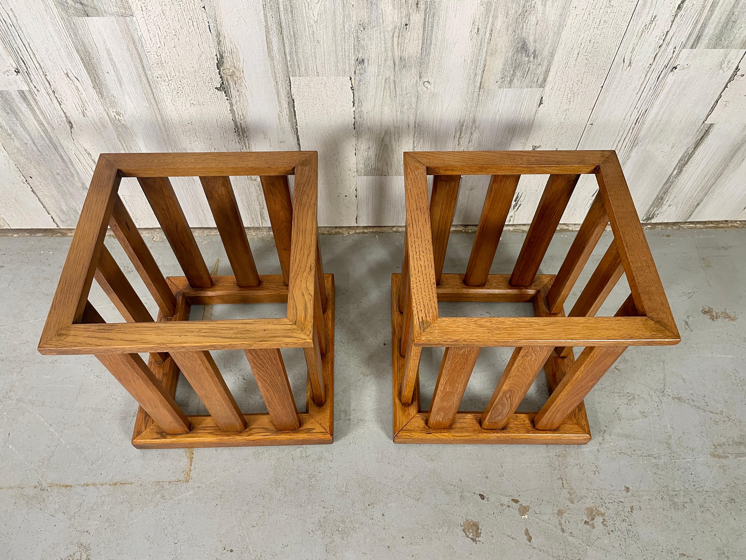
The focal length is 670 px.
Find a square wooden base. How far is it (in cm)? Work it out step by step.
Pixel: (257, 422)
Edge pixels: (136, 447), (333, 355)
Size in pixels = sqrt((333 - 136)^2 + (447 - 355)^2) = 217 px
Actual size: about 43.0 cm
Distance = focal length * actual size / size in pixels = 670 * 43.0 / 217 = 132.8 cm
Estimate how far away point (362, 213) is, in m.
1.64
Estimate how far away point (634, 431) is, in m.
1.39
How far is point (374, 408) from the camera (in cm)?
140.9
